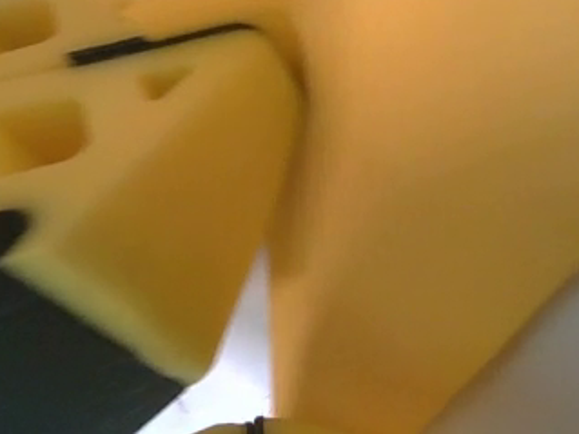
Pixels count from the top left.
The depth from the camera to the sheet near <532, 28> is 6.1 cm.
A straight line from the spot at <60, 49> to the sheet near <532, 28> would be 5.0 cm long.
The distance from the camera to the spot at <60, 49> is 7.9 cm.
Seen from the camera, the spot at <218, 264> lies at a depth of 8.1 cm.
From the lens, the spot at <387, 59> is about 7.5 cm away.
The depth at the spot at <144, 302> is 7.2 cm.
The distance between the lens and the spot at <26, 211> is 6.3 cm.
